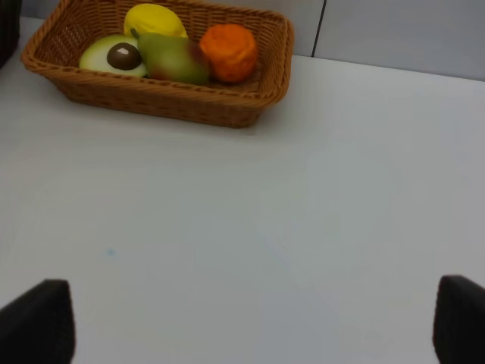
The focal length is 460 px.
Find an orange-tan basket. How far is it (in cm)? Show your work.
Pixel: (228, 106)
Edges: (32, 36), (290, 75)
Span in pixels = √((290 − 32)² + (75 − 36)²) = 261 px
Real span ≈ 29.7 cm
Distance = focal length × real span ÷ span in pixels = 460 × 29.7 ÷ 261 = 52.3 cm
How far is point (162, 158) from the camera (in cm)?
51.0
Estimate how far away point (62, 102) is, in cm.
55.8
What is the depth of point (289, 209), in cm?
47.6
